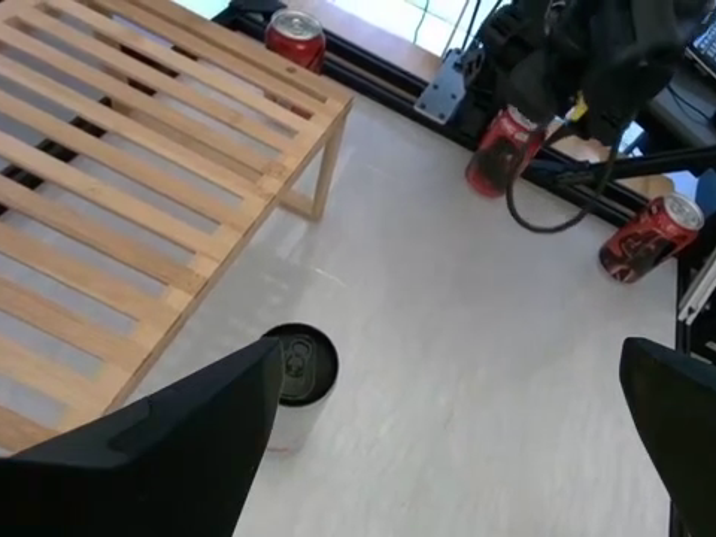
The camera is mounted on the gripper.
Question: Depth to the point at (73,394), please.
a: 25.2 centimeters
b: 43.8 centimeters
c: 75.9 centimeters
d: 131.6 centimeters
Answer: a

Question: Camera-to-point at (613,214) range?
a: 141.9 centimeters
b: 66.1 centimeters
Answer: b

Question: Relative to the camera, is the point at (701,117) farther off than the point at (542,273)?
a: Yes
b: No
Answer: a

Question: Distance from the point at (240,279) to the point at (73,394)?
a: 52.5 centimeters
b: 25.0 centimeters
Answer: b

